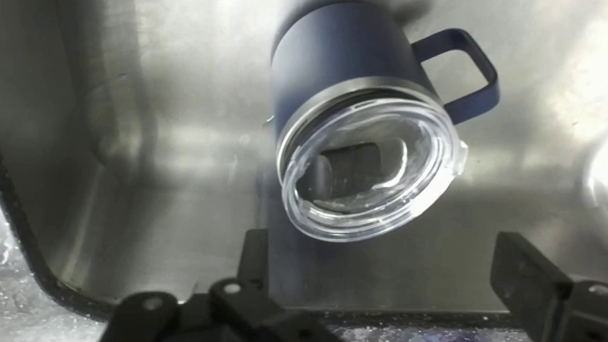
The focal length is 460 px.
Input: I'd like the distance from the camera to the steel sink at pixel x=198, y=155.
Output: About 33 centimetres.
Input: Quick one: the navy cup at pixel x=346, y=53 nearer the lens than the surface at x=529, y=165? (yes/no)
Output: yes
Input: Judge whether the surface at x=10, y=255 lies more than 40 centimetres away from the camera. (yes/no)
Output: no
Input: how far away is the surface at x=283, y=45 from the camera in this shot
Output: The surface at x=283, y=45 sits about 28 centimetres away.
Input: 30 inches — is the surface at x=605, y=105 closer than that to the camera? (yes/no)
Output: yes
